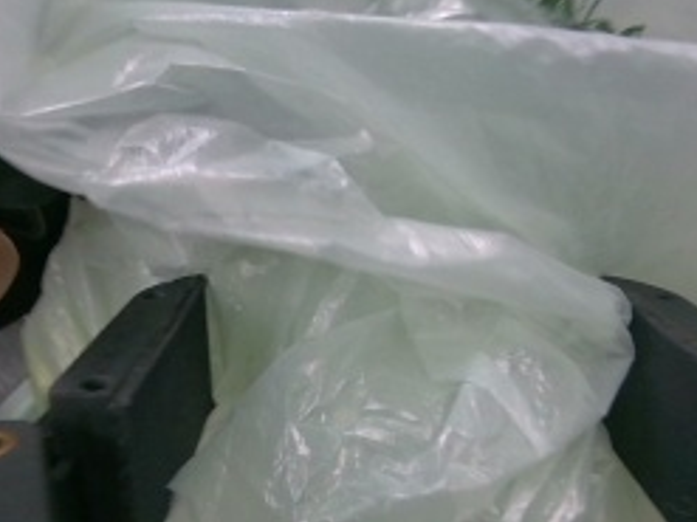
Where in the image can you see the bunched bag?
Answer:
(427, 362)
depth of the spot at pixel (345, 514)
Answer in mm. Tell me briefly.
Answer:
Looks like 83 mm.
